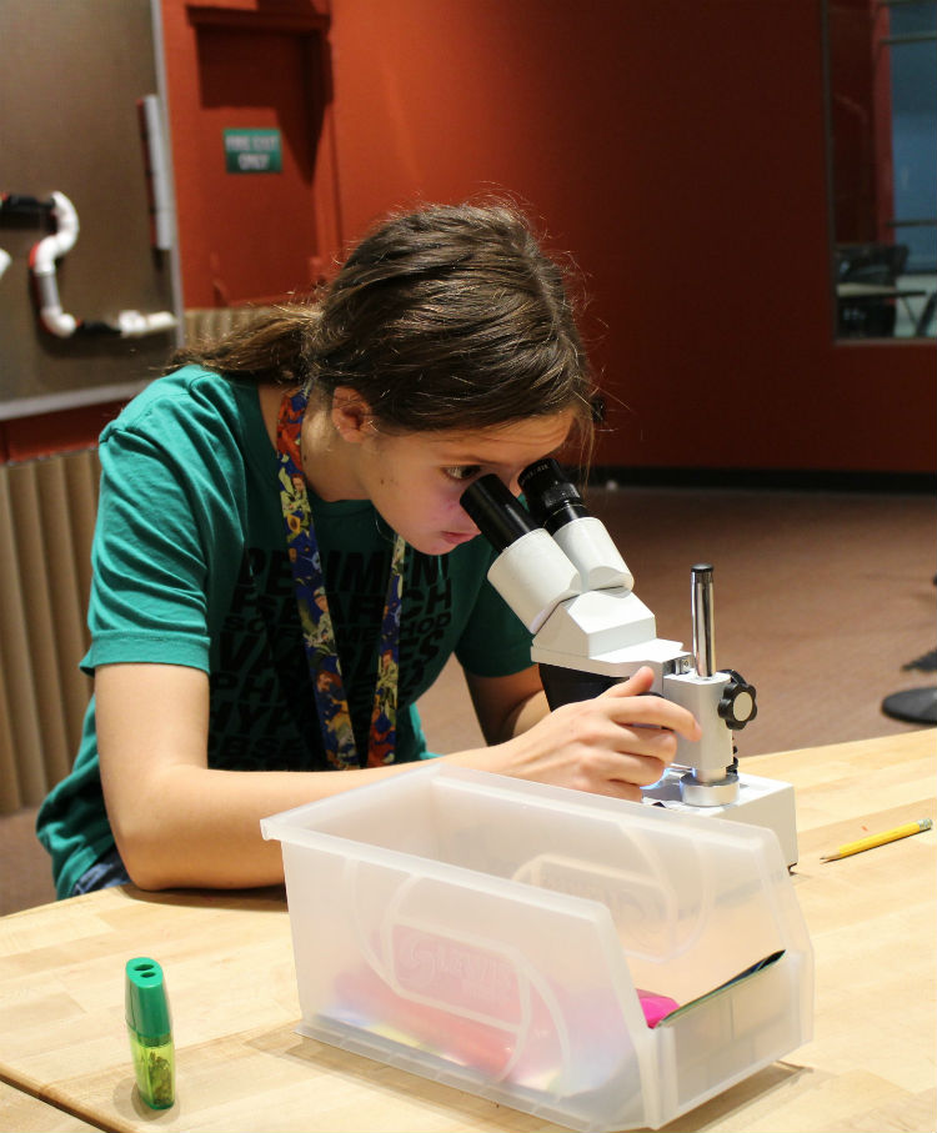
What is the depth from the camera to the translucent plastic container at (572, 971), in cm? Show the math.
Edges: (288, 905), (812, 1006)
Physical size parallel to the image plane ≈ 32.8 cm
Size in pixels = √((812 − 288)² + (1006 − 905)²) = 534 px
Focal length ≈ 1410 px
Distance = focal length × physical size / size in pixels = 1410 × 32.8 / 534 = 86.6 cm
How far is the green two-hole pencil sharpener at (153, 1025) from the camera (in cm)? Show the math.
Edges: (140, 957), (161, 1111)
Physical size parallel to the image plane ≈ 9.5 cm
Size in pixels = √((161 − 140)² + (1111 − 957)²) = 155 px
Distance = focal length × physical size / size in pixels = 1410 × 9.5 / 155 = 86.4 cm
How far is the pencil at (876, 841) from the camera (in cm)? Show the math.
Edges: (820, 860), (933, 822)
Physical size parallel to the image plane ≈ 10.4 cm
Size in pixels = √((933 − 820)² + (860 − 822)²) = 119 px
Distance = focal length × physical size / size in pixels = 1410 × 10.4 / 119 = 123.2 cm
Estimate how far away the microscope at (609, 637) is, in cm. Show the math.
Edges: (477, 479), (793, 867)
Physical size parallel to the image plane ≈ 40.2 cm
Size in pixels = √((793 − 477)² + (867 − 479)²) = 500 px
Distance = focal length × physical size / size in pixels = 1410 × 40.2 / 500 = 113.4 cm
